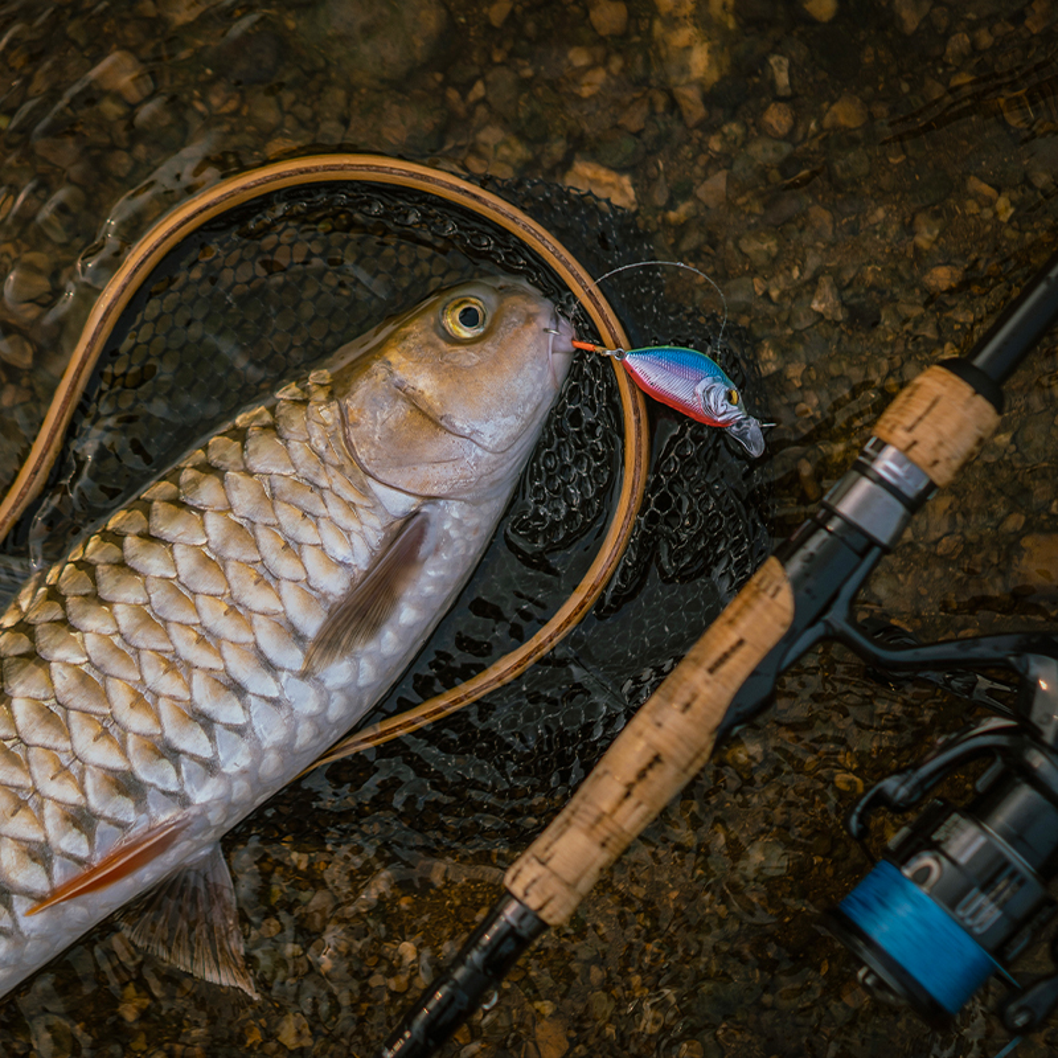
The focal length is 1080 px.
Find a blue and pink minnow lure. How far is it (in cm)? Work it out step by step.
Pixel: (689, 388)
Endpoints: (574, 341), (763, 435)
Span in pixels = sqrt((763 - 574)**2 + (435 - 341)**2) = 211 px
Actual span ~ 6.6 cm
Depth = focal length * actual span / span in pixels = 1080 * 6.6 / 211 = 33.8 cm
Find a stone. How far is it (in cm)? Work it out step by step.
Pixel: (601, 183)
Endpoints: (570, 168), (635, 197)
Span in pixels = sqrt((635 - 570)**2 + (197 - 168)**2) = 71 px
Actual span ~ 2.4 cm
Depth = focal length * actual span / span in pixels = 1080 * 2.4 / 71 = 36.5 cm
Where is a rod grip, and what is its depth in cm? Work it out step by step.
Pixel: (653, 751)
Endpoints: (532, 907), (786, 577)
Span in pixels = sqrt((786 - 532)**2 + (907 - 577)**2) = 416 px
Actual span ~ 10.8 cm
Depth = focal length * actual span / span in pixels = 1080 * 10.8 / 416 = 28.0 cm
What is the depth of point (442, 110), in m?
0.36
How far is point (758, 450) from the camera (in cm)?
35.7
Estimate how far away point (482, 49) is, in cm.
36.4
